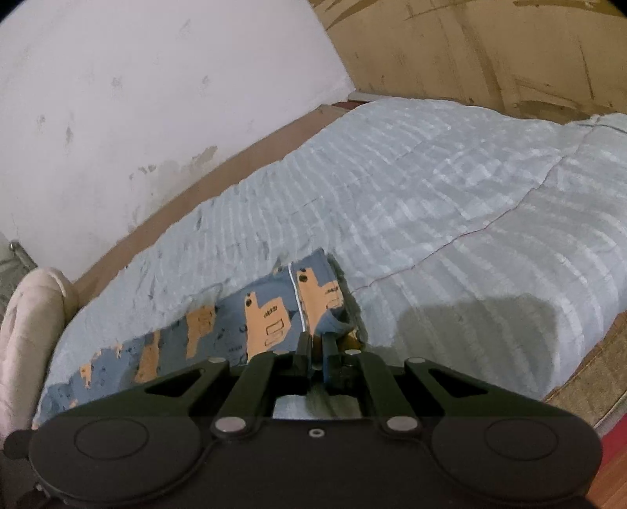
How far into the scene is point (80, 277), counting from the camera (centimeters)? 143.6 cm
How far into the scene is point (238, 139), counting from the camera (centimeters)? 127.9 cm
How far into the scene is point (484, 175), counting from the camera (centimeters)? 24.5 cm
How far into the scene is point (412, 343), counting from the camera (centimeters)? 17.5 cm
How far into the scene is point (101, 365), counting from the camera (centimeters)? 33.0 cm
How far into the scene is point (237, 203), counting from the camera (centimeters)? 52.6 cm
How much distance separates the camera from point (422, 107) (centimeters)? 44.4 cm
